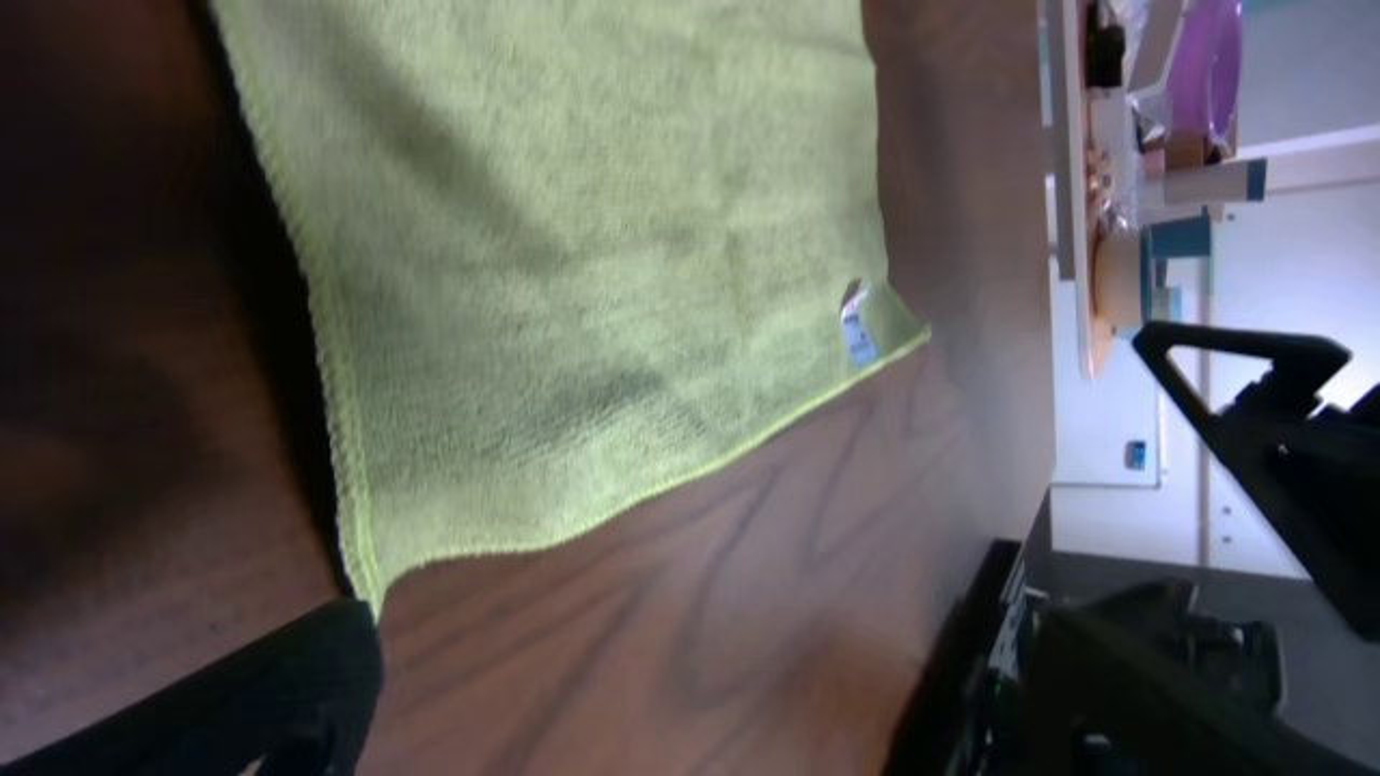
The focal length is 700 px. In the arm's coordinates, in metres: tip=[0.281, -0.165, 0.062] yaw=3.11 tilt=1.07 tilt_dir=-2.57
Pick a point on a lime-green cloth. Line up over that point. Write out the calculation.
Lime-green cloth: at (572, 171)
Spot straight below the gripper: (407, 578)
Offset right in the image: about 0.044 m
Offset up in the image: about 0.092 m
Image right, in the arm's axes = (cos(yaw), sin(yaw)) = (cos(3.11), sin(3.11)) = (-1.000, 0.032)
Image up, in the arm's axes = (-sin(yaw), cos(yaw)) = (-0.032, -1.000)
Move = offset right * image right + offset up * image up = 0.044 * (-1.000, 0.032) + 0.092 * (-0.032, -1.000) = (-0.047, -0.091) m
Target = tip + move = (0.281, -0.165) + (-0.047, -0.091) = (0.234, -0.256) m
Length of the move = sqrt((-0.047)^2 + (-0.091)^2) = 0.102 m
Lined up already (within 0.02 m)? 0.102 >= 0.02, so no
